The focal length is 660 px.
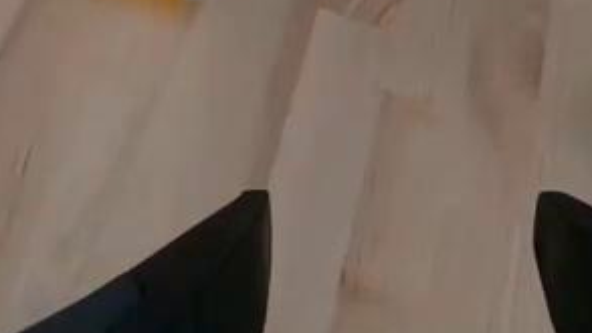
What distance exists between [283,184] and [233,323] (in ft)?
0.797

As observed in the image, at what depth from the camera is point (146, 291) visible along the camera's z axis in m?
0.072

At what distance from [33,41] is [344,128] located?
15.7 centimetres

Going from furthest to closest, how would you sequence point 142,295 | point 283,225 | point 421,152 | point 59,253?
point 421,152 → point 283,225 → point 59,253 → point 142,295

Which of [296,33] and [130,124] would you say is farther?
[296,33]

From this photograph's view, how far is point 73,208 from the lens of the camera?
305 millimetres

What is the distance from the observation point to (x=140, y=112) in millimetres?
321

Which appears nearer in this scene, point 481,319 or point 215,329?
point 215,329

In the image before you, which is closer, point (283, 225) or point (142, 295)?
point (142, 295)

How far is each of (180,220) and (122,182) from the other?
0.032 metres

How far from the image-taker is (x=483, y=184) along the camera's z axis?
1.152 feet

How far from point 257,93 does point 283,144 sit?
2.9 cm

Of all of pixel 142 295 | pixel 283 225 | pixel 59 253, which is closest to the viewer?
pixel 142 295

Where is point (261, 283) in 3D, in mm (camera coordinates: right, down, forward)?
(-5, 17, 100)

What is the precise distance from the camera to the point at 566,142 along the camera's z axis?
1.210 feet

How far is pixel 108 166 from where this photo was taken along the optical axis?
1.025ft

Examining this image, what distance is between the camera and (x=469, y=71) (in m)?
0.365

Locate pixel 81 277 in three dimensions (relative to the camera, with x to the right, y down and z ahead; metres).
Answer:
(-0.093, 0.048, 0.299)

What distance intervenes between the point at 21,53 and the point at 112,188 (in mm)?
78

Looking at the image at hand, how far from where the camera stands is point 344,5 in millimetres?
358

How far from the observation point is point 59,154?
1.014ft

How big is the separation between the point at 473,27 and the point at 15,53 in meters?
0.245

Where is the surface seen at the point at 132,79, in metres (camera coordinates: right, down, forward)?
(-0.079, -0.043, 0.324)
